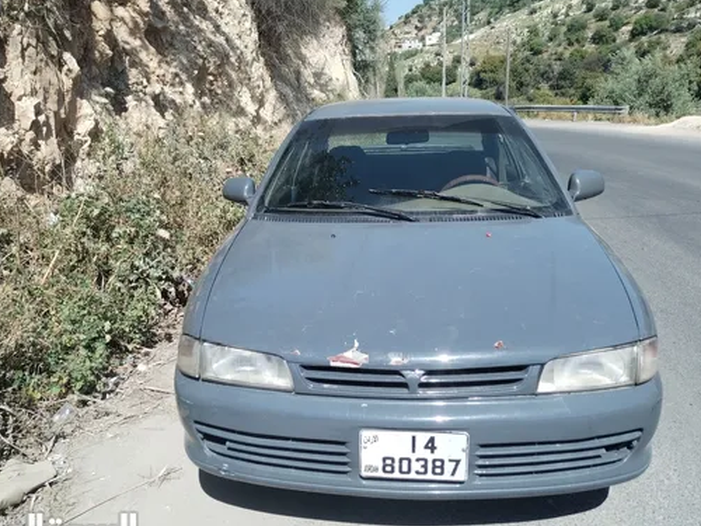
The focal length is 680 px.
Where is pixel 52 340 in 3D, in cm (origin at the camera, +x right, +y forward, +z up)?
(-155, 353, -40)

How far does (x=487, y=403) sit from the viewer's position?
2.29 metres

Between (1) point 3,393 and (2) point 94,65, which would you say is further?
(2) point 94,65

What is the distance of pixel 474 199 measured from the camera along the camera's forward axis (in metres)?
3.45

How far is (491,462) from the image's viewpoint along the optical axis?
2314 millimetres

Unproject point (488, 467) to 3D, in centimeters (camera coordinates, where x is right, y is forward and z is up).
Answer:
(47, 232, -70)

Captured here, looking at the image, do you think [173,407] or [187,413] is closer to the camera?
[187,413]

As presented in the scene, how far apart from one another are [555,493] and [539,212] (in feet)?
4.80

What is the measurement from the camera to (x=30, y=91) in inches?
207

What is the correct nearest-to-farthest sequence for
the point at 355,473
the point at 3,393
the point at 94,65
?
the point at 355,473
the point at 3,393
the point at 94,65

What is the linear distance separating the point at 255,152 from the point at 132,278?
13.3 feet

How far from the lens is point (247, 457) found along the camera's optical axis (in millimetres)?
2462

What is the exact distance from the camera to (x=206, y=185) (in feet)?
19.8

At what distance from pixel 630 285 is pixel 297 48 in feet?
46.9

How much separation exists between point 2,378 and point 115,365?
0.79m

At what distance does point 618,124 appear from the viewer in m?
30.0

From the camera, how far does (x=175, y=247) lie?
501 cm

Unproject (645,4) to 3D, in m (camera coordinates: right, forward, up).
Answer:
(33.36, 78.11, 29.13)

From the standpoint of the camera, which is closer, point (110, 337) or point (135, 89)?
point (110, 337)

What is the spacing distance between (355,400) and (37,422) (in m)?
1.82

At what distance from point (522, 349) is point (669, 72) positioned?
37.4 m

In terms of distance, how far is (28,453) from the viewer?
3067 mm

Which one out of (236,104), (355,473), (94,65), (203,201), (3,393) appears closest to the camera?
(355,473)
